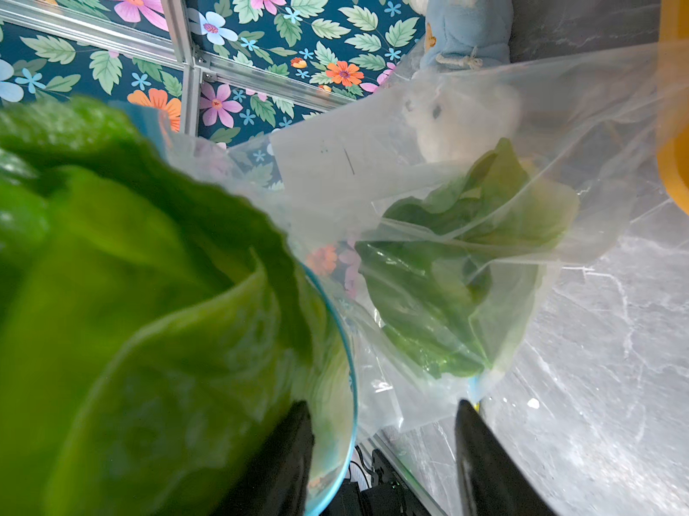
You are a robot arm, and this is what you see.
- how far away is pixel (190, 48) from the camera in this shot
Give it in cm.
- 60.6 centimetres.
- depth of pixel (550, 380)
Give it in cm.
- 26.6 centimetres.
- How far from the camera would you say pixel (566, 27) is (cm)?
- 25.7 centimetres.
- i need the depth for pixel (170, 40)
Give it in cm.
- 62.1 centimetres.
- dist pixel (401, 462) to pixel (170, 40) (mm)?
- 884 millimetres.
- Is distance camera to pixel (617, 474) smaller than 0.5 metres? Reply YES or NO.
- YES.
